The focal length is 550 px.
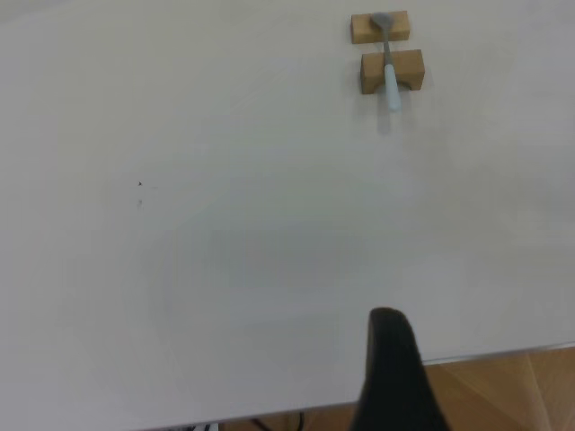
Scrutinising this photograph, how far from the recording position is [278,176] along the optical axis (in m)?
0.544

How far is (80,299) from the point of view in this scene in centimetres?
50.2

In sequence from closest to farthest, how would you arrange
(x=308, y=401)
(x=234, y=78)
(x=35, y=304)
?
1. (x=308, y=401)
2. (x=35, y=304)
3. (x=234, y=78)

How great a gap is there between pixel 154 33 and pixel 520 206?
44.0 centimetres

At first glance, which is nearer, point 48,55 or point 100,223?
point 100,223

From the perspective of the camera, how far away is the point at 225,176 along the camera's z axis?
1.799 ft

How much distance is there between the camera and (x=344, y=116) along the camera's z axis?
0.570 m

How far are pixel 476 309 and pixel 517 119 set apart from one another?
205mm

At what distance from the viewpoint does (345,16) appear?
2.063 feet

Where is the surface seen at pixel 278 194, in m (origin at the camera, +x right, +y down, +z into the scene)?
(-0.015, -0.027, 0.535)

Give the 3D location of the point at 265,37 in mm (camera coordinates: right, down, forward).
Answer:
(-31, -209, 623)

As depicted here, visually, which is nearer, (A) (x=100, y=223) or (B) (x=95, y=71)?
(A) (x=100, y=223)

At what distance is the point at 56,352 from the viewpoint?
48.3cm

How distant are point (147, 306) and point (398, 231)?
0.781 feet

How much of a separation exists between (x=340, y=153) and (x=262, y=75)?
0.428 ft

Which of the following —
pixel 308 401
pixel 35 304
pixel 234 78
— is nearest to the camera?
pixel 308 401

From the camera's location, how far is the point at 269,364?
0.465 m

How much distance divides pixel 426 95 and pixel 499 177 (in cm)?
11.6

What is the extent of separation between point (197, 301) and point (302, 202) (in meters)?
0.136

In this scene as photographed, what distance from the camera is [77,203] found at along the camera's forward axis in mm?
546

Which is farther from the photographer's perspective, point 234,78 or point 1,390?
point 234,78

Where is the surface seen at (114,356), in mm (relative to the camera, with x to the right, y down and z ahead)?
(-154, 116, 477)

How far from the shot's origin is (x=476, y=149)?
0.541 m
